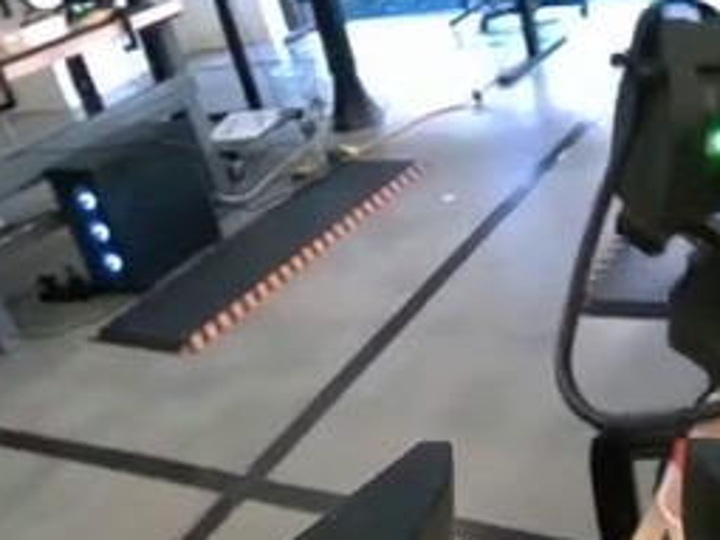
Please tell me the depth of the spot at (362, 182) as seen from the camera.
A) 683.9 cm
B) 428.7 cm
B) 428.7 cm

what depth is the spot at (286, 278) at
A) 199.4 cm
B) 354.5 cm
B) 354.5 cm

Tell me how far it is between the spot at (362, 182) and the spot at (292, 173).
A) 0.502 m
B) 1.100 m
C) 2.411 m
A) 0.502 m

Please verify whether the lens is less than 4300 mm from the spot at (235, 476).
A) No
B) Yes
B) Yes

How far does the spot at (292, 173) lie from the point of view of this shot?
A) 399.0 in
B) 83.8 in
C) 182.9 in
C) 182.9 in

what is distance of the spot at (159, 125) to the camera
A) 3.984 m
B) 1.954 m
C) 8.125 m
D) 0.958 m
A) 3.984 m

